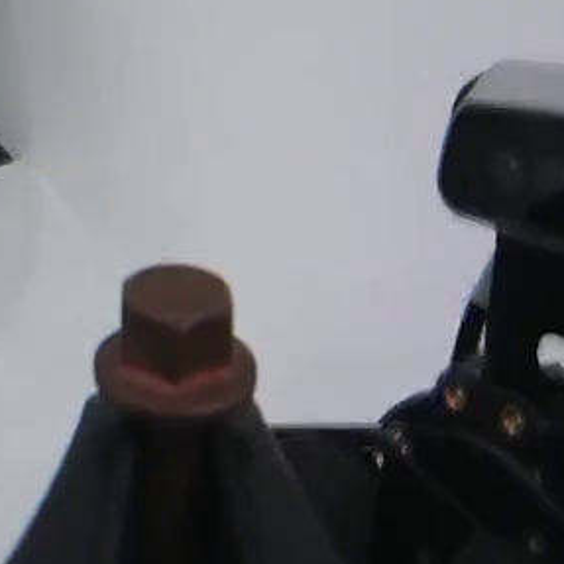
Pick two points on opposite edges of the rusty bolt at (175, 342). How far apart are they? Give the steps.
True size ≈ 1.6 cm
Opposite edges: (175, 266), (175, 413)
Apparent size = 413 − 266 = 147 px
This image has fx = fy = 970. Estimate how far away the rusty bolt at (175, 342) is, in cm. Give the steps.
Distance = focal length × true size / apparent size = 970 × 1.6 / 147 = 10.6 cm
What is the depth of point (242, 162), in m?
0.543
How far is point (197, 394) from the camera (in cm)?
10.5
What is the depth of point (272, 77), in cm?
52.6
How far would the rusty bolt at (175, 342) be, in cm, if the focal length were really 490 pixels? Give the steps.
Distance = focal length × true size / apparent size = 490 × 1.6 / 147 = 5.3 cm
